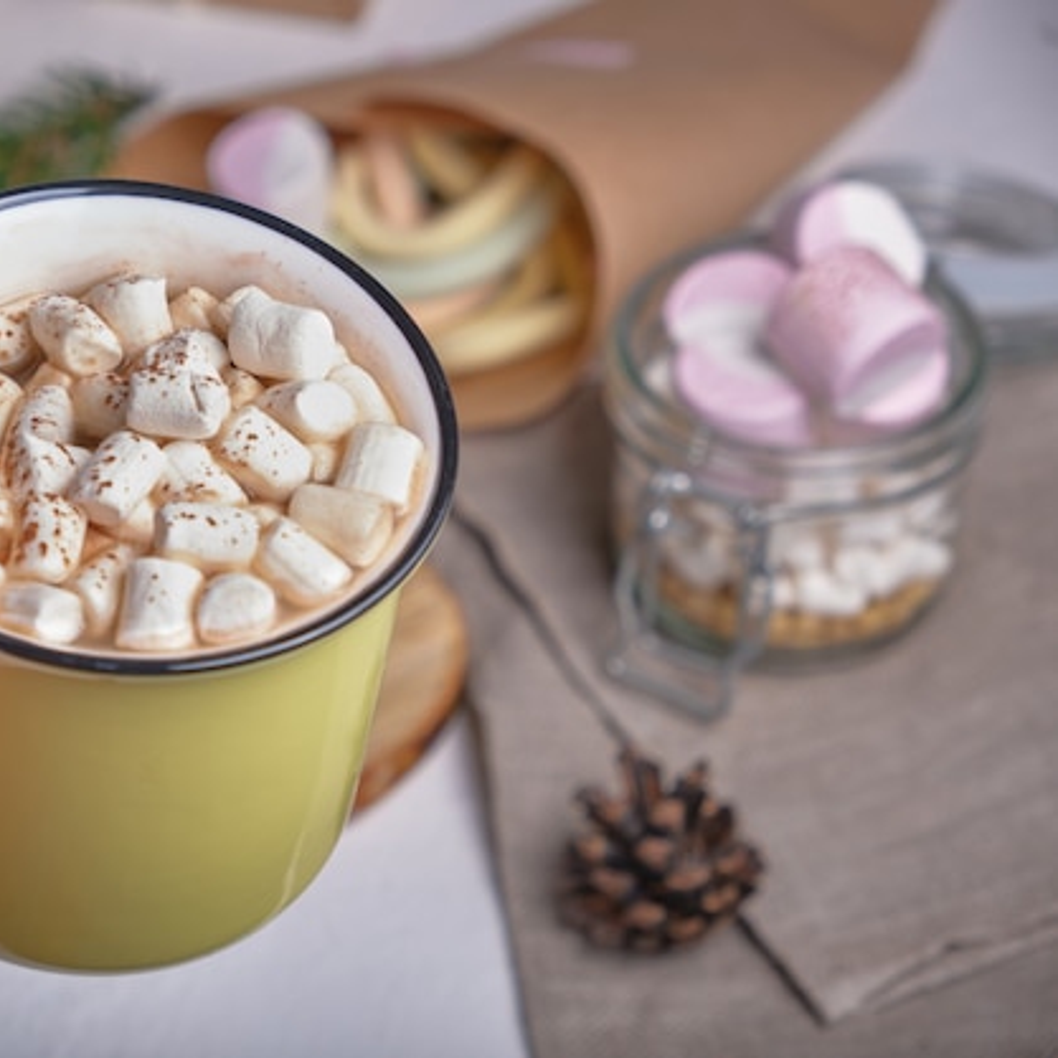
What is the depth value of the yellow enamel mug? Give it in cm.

It's about 43.1 centimeters away.

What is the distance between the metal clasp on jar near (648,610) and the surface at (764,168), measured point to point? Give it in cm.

Somewhere around 11.9 centimeters.

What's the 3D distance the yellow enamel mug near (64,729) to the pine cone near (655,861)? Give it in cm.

I get 18.4 centimeters.

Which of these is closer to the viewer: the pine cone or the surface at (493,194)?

The pine cone is nearer.

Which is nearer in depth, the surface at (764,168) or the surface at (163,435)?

The surface at (163,435) is in front.

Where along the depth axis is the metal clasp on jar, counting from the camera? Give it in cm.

It's 64.7 centimeters away.

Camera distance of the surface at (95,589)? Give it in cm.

Somewhere near 43.3 centimeters.

